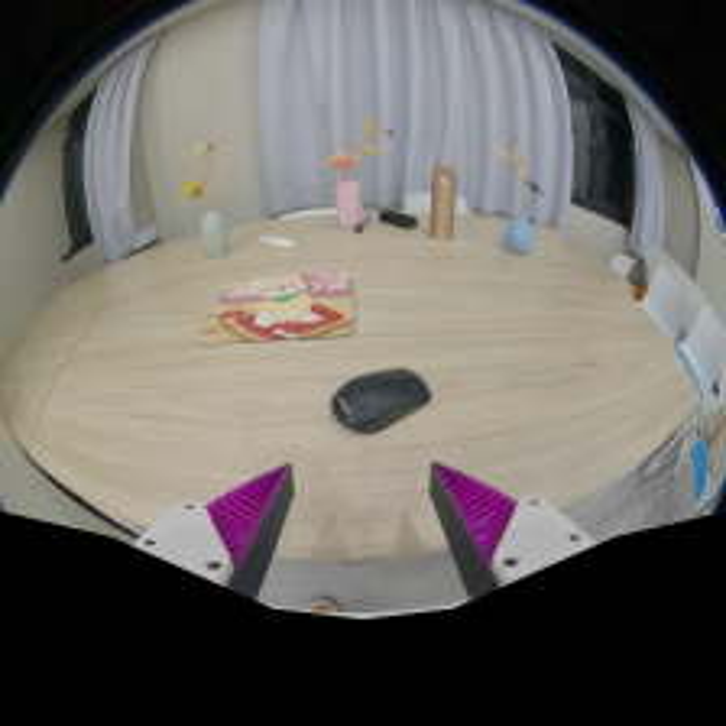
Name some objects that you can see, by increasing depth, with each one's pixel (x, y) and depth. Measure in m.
white plastic object: [536, 536]; 0.070 m
white plastic object: [186, 536]; 0.070 m
black computer mouse: [371, 403]; 0.282 m
colorful mouse pad: [299, 306]; 0.456 m
brown tumbler: [445, 176]; 0.577 m
light green vase: [212, 231]; 0.596 m
blue vase: [520, 234]; 0.611 m
pink vase: [348, 192]; 0.672 m
white chair: [419, 202]; 1.189 m

